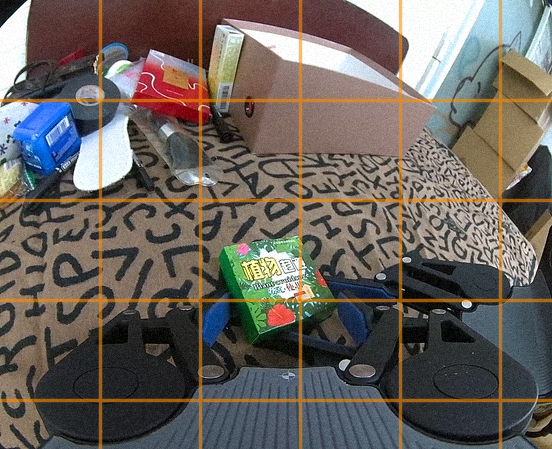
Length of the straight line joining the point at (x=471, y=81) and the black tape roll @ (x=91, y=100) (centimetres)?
about 130.7 centimetres
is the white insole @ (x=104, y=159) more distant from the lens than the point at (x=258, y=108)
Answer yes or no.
no
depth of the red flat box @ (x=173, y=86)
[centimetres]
about 25.9 centimetres
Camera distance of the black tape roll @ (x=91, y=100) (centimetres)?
about 19.6 centimetres
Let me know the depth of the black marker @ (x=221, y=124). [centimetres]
about 28.2 centimetres
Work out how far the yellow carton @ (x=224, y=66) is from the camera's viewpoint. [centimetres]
about 26.9 centimetres
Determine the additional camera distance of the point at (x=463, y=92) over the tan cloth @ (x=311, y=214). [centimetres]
about 57.2 centimetres
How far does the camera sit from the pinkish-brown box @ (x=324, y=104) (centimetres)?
about 25.9 centimetres
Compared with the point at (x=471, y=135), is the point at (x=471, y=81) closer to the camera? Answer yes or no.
yes
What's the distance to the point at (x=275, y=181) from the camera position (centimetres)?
about 25.9 centimetres
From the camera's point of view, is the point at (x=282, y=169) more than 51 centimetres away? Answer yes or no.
no
